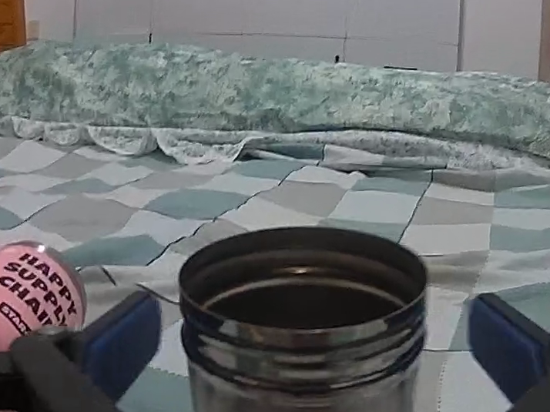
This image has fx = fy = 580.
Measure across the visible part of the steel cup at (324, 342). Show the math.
Physical size ≈ 5.3 cm
Edges: (182, 342), (424, 342)
Apparent size = 424 − 182 = 242 px
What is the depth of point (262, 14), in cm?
224.9
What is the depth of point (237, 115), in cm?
104.8
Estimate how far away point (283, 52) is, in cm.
225.2
